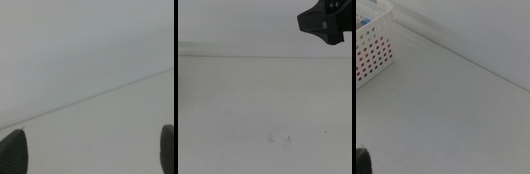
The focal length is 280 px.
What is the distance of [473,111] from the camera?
578 millimetres

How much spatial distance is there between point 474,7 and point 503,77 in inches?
6.59

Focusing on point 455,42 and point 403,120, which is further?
point 455,42

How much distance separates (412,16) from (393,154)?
36.3 centimetres

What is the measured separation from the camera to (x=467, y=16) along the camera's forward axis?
599mm

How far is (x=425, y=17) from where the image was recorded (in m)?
0.692

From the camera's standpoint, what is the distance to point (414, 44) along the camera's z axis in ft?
2.370

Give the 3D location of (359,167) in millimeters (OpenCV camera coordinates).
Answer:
(-30, 29, 102)

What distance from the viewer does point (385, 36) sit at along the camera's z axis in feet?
1.943

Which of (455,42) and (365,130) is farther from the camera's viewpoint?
(455,42)

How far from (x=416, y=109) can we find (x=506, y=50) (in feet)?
0.723

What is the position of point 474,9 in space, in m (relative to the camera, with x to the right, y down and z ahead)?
(0.062, -0.155, 0.575)

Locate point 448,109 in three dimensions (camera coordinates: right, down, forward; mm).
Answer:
(11, 47, 580)

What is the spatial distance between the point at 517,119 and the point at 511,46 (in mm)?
144

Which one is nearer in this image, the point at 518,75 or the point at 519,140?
the point at 519,140

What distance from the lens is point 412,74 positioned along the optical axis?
0.649 metres

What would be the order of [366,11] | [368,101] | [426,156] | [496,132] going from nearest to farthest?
[426,156] < [496,132] < [368,101] < [366,11]

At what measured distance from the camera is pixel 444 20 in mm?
651

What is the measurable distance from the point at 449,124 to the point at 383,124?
0.425 feet

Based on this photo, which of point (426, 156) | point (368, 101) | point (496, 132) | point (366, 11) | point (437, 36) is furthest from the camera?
point (437, 36)

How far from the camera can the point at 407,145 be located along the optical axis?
0.523 m

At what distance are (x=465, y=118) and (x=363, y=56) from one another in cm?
23.7

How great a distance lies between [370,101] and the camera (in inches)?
23.38
